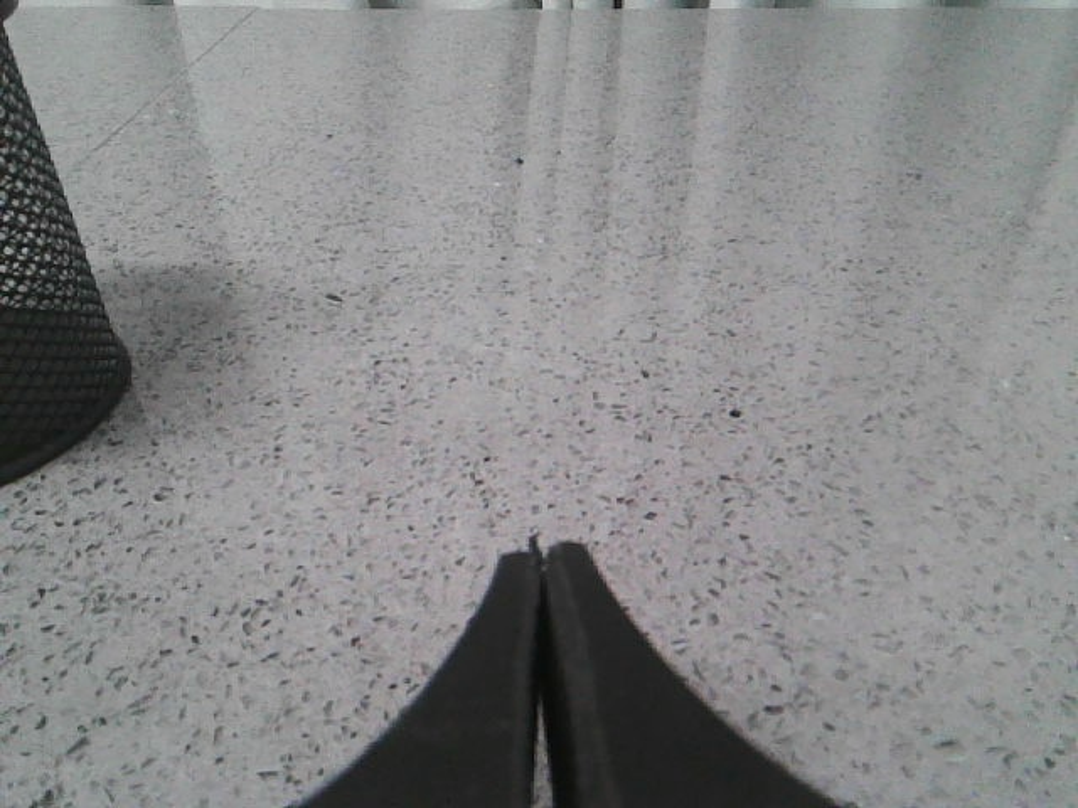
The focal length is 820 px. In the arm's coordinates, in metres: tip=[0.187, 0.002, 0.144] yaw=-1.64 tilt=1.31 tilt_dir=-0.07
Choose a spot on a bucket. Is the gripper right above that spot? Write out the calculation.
Bucket: at (42, 287)
Spot straight below the gripper: (557, 758)
Error right in the image ≈ -0.113 m
Error up in the image ≈ 0.092 m
Image right, in the arm's axes = (cos(yaw), sin(yaw)) = (cos(-1.64), sin(-1.64)) = (-0.069, -0.998)
Image up, in the arm's axes = (-sin(yaw), cos(yaw)) = (0.998, -0.069)
Move = error right * image right + error up * image up = -0.113 * (-0.069, -0.998) + 0.092 * (0.998, -0.069) = (0.100, 0.106) m
Goal = tip + move = (0.187, 0.002) + (0.100, 0.106) = (0.287, 0.108) m
Distance to move = sqrt(0.100^2 + 0.106^2) = 0.146 m
Lined up (within 0.02 m)? 0.146 >= 0.02, so no
